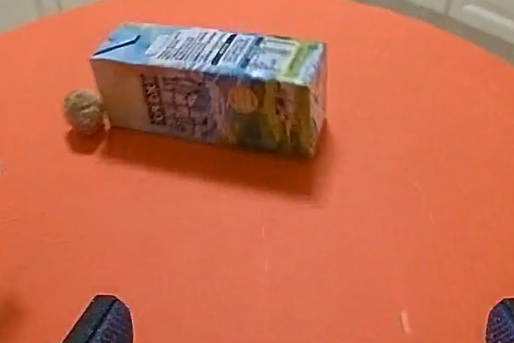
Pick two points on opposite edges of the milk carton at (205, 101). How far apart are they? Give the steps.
Real size ≈ 5.7 cm
Opposite edges: (200, 142), (215, 29)
Size in pixels = √((215 - 200)² + (142 - 29)²) = 114 px
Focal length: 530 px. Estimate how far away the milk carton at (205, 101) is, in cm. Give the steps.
Depth = focal length · real size / size in pixels = 530 · 5.7 / 114 = 26.5 cm
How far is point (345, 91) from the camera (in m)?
0.294
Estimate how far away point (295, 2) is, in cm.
37.0
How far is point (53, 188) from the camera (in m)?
0.243
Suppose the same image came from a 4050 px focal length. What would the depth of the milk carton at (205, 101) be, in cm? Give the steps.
Depth = focal length · real size / size in pixels = 4050 · 5.7 / 114 = 202.5 cm
